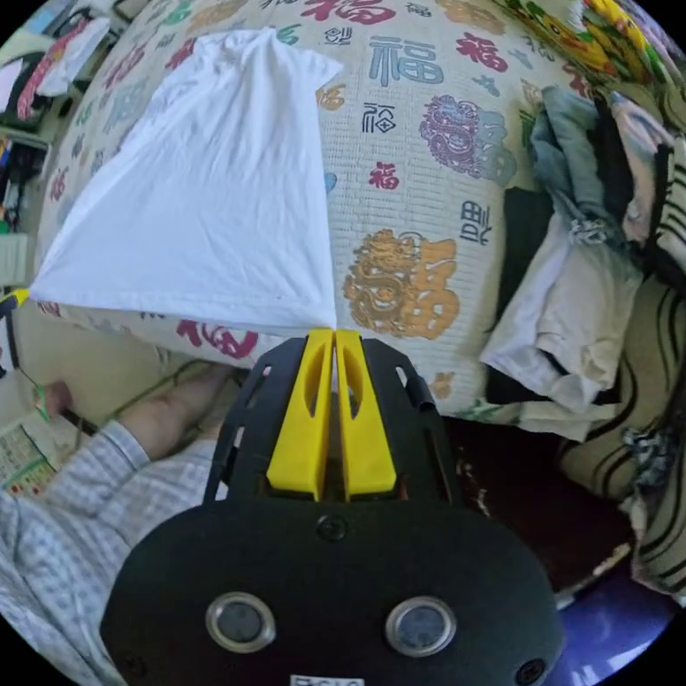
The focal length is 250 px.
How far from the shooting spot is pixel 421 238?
0.319 metres

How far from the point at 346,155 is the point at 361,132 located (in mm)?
46

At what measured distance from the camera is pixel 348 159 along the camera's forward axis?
29.9cm

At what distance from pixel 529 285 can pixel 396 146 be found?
27.3 centimetres

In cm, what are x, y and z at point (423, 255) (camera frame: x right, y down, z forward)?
(11.1, -12.1, 32.5)

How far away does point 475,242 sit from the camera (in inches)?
12.40

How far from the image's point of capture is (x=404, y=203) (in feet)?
1.016

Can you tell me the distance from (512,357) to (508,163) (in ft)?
0.993

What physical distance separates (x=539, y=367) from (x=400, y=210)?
308 millimetres

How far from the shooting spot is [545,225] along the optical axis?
28.0 cm

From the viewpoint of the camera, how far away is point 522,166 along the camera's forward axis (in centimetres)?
27.9

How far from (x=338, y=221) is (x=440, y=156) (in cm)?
18.3

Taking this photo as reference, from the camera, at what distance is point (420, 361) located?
36.9 cm

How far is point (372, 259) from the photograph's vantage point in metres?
0.333

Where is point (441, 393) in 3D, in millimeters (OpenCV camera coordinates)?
(158, 81, 381)

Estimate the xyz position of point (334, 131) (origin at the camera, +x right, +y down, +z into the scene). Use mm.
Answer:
(-11, -310, 291)

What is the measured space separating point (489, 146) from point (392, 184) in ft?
0.588

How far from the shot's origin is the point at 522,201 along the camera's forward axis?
28.6cm
